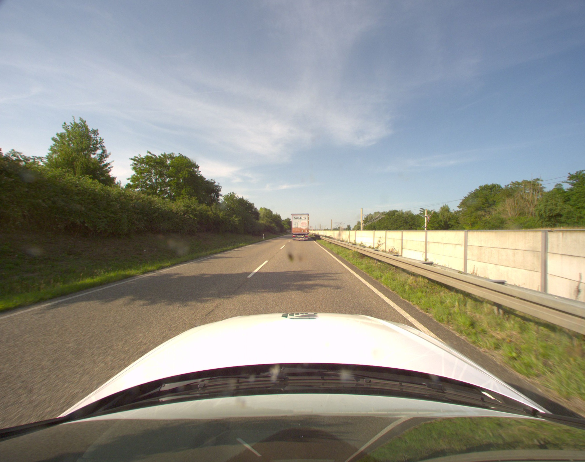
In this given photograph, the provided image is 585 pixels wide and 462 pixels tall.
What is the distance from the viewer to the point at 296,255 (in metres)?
13.8

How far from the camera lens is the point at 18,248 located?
8.17 metres

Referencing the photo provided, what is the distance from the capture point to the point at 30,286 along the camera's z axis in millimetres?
6691

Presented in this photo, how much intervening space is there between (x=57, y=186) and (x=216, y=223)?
727 inches

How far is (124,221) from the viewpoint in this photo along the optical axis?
1324cm

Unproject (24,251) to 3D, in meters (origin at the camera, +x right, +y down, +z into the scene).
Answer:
(-10.16, 0.79, 8.18)

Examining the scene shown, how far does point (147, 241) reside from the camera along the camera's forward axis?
1519cm

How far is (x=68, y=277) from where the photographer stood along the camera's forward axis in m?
7.66

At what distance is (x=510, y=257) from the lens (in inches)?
490

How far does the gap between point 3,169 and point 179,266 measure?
8.43 meters

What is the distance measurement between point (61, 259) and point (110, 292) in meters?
5.44

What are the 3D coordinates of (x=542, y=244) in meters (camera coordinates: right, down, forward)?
(12.14, 0.72, 10.80)

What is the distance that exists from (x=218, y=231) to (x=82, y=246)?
1967 centimetres

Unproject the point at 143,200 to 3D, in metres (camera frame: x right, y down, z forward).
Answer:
(-12.92, -2.46, 18.47)

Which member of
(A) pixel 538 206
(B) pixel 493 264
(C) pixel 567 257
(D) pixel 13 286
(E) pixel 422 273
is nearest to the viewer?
(E) pixel 422 273

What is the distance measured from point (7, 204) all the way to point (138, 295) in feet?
29.9

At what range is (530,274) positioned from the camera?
11.4 m

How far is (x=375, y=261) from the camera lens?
9693 mm

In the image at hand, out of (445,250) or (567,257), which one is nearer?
(567,257)

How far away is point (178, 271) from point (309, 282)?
561 cm

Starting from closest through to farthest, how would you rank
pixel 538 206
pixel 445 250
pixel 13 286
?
pixel 13 286
pixel 445 250
pixel 538 206

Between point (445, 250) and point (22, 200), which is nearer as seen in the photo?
point (22, 200)
